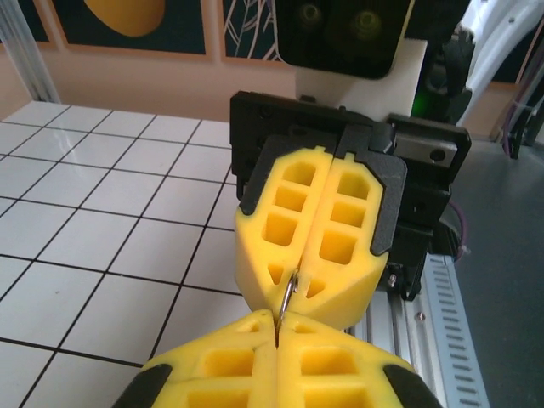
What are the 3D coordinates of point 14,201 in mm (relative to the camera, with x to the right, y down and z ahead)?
(-394, -8, 512)

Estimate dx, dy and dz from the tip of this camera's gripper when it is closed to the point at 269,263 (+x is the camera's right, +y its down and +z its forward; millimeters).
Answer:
(-2, -17, 8)

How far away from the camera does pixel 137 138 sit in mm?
646

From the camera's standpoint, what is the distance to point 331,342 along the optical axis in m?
0.072

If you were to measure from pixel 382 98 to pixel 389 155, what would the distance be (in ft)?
0.092

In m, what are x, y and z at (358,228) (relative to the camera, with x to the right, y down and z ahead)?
(0.028, 0.007, 0.108)

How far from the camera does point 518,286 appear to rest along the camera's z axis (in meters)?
0.421

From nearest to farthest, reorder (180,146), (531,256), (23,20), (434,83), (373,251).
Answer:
(373,251), (434,83), (531,256), (180,146), (23,20)

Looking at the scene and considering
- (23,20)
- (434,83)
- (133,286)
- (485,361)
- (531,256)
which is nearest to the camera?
(434,83)

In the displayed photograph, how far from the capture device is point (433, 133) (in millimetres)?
137

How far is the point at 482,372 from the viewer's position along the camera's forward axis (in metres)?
0.344

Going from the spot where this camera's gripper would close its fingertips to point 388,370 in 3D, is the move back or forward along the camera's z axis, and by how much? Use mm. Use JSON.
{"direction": "back", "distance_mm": 32}

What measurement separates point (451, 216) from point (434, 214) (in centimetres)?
41.4

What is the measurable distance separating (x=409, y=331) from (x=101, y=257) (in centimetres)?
38.9

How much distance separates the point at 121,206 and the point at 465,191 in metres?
0.551

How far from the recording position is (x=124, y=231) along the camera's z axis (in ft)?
1.548

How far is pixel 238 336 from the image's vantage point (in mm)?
75

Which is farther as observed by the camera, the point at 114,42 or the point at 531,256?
the point at 114,42

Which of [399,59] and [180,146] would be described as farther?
[180,146]

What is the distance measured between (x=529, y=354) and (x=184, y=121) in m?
0.663

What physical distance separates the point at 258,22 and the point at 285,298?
64.9 centimetres

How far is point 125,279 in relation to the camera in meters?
0.415

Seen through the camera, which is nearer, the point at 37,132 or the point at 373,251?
the point at 373,251

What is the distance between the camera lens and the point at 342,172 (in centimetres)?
11.9

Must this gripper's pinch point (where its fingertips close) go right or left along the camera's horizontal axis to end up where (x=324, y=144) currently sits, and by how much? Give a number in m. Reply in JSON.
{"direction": "right", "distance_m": 0.019}

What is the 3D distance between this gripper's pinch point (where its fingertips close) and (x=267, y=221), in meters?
0.034

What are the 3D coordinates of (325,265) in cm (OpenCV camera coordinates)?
(1.7, 1.8, 10.1)
